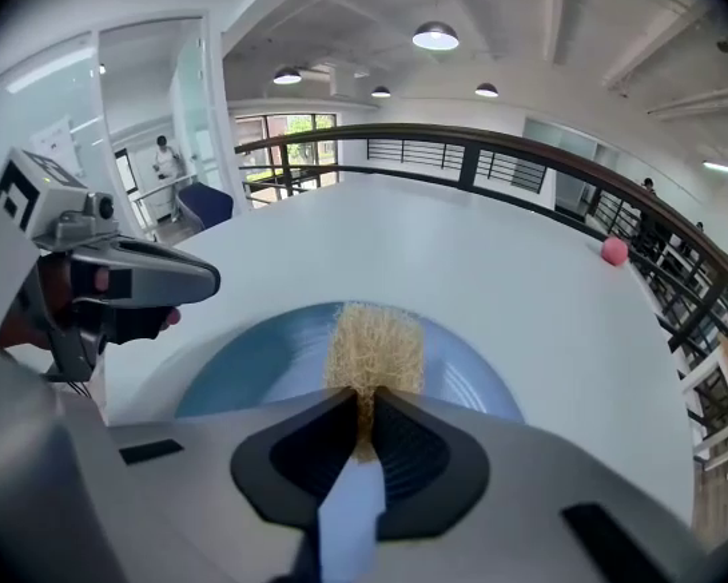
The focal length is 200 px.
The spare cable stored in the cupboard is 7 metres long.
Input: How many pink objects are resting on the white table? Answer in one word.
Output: One
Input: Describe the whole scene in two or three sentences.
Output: A gripper holds a tan, fibrous pad over a blue dish on a white table, with another gripper device held by a hand at the left. Behind the table is a dark railing in a bright white room with hanging lamps, and a few people are visible in the background.
Input: Is it the case that point (381, 130) is closer to the camera than point (358, 379)? (yes/no)
Output: No
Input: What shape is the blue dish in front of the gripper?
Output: The blue dish is round.
Input: Could you estimate how far point (364, 194) is from the camera in inches?
Output: 23.8 in
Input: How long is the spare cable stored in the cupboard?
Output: The spare cable is 7 metres long.
